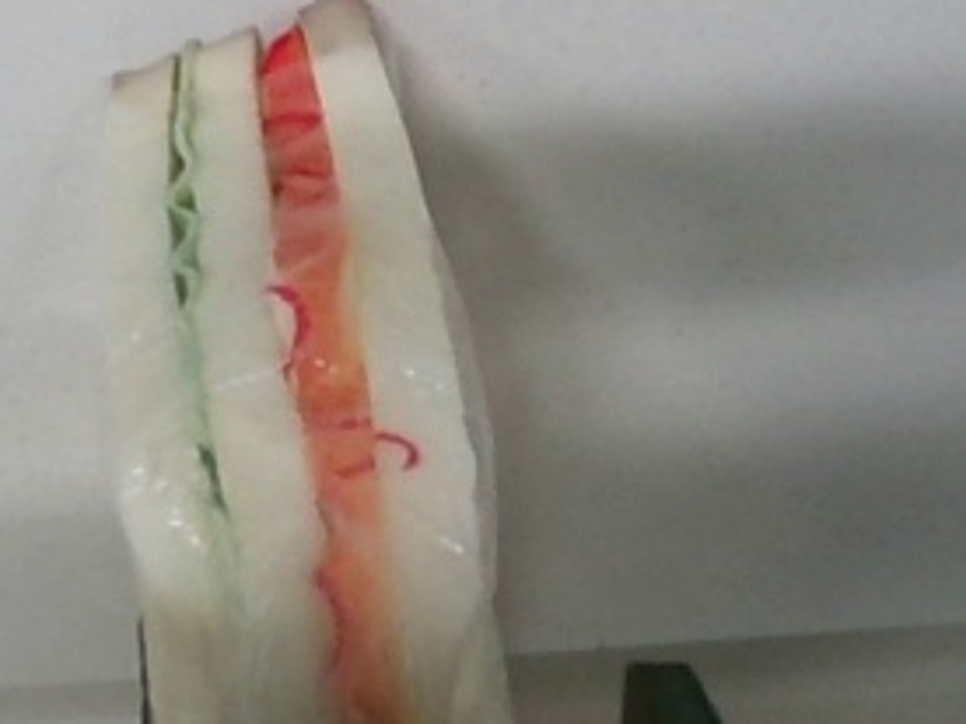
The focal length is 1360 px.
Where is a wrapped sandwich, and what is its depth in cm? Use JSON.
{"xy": [295, 547], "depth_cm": 16.9}
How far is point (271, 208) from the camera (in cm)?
20.5
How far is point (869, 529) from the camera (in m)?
0.248
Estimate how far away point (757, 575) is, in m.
0.252
